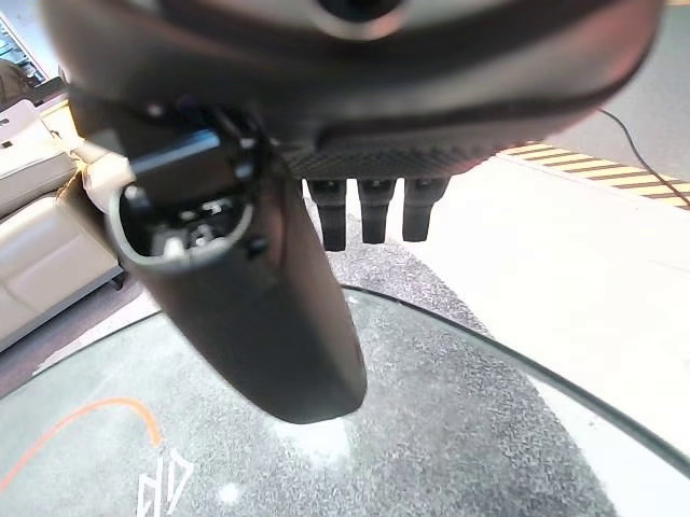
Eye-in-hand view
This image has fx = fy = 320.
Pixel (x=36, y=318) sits 110.7 cm from the camera.
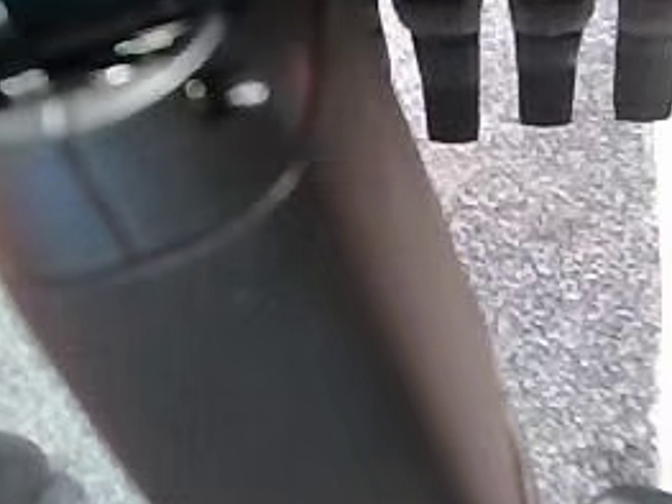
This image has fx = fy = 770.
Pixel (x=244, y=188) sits 5.6 cm from the camera.
